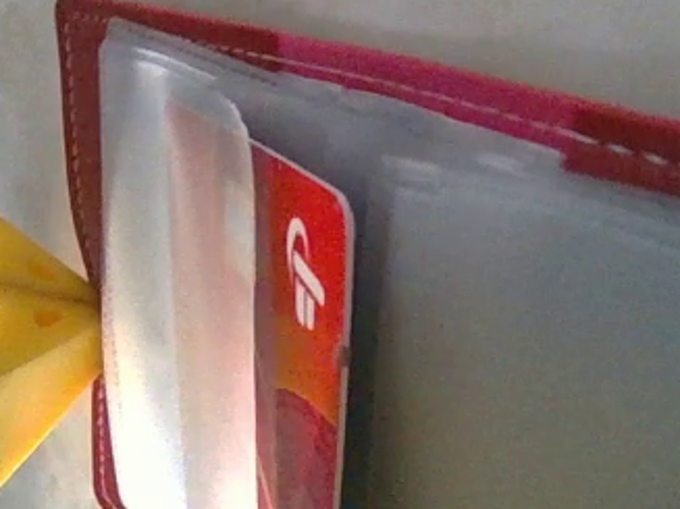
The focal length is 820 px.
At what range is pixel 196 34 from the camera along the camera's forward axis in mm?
113

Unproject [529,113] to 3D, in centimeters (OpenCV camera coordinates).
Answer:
(1.7, -1.3, 7.5)

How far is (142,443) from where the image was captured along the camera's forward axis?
0.142 meters

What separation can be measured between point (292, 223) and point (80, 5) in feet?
0.228

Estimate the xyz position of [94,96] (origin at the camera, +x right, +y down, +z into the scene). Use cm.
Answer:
(-4.1, -2.6, 13.4)

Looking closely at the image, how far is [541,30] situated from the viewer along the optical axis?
0.074 meters

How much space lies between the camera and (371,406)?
100mm

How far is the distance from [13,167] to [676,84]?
0.516ft

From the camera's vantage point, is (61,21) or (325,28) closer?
(325,28)

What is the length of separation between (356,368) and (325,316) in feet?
0.051

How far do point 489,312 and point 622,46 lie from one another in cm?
2.9

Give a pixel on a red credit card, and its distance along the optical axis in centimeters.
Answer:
(308, 285), 9.0 centimeters

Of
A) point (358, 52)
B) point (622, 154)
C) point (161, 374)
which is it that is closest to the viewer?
point (622, 154)

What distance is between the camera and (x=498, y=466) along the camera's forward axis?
0.087m

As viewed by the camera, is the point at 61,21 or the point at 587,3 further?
the point at 61,21

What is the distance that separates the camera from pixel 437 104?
8.4 cm

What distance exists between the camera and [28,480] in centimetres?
22.6

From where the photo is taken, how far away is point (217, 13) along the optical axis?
0.366ft
